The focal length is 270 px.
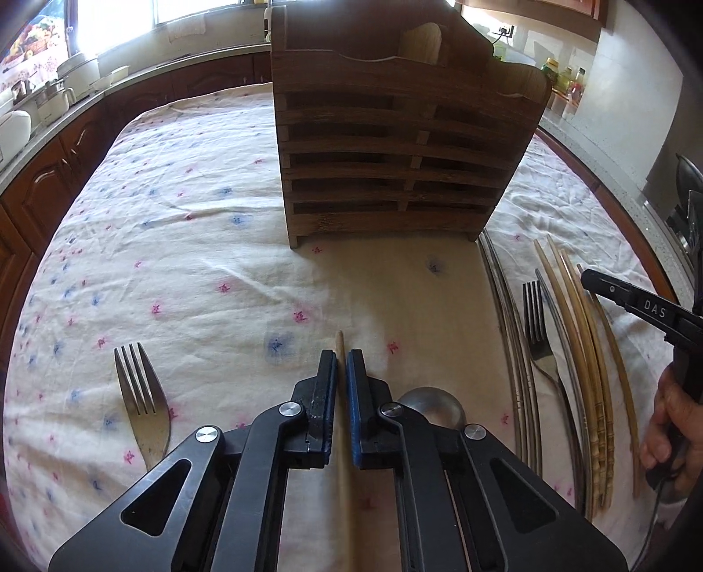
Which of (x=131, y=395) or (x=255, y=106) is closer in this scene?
(x=131, y=395)

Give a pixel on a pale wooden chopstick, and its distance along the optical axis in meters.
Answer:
(338, 342), 0.134 meters

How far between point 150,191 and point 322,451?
254 mm

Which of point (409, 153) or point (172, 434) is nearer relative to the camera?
point (172, 434)

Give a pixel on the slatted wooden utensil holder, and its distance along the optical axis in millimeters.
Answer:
[396, 150], 120 millimeters

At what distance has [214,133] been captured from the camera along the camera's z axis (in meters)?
0.262

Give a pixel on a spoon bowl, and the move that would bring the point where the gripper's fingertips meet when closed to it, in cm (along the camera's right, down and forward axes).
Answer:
[433, 406], offset (4.6, 2.2, -1.4)

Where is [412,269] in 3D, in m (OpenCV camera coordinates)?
(0.046, -0.012, 0.164)

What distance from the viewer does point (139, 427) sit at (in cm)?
9.6

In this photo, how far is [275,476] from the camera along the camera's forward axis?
5.4cm

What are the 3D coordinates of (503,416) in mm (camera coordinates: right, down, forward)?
(89, 68, 114)

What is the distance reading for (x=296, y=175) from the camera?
12.6 centimetres

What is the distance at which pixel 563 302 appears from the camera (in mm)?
158

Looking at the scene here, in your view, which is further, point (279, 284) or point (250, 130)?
point (250, 130)

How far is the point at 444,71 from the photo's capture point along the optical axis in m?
0.084

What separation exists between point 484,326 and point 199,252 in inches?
7.24

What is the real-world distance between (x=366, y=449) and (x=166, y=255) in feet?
0.548

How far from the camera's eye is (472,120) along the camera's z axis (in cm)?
10.6

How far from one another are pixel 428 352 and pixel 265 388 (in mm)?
84

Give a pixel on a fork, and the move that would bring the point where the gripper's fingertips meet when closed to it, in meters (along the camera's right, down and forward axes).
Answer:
(142, 398), offset (-0.099, 0.021, -0.028)

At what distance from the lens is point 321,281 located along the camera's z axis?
154mm
